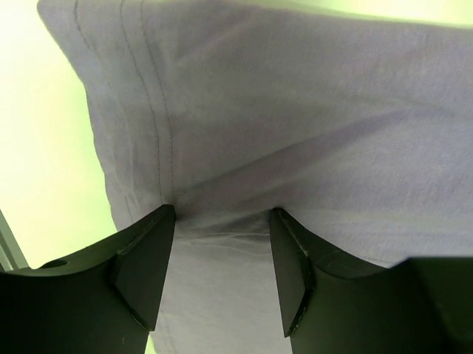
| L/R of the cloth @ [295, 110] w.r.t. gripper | Right. |
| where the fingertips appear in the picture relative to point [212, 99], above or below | Below. |
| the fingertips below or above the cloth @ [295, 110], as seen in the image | Below. |
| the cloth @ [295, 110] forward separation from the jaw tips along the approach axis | 11 millimetres. |
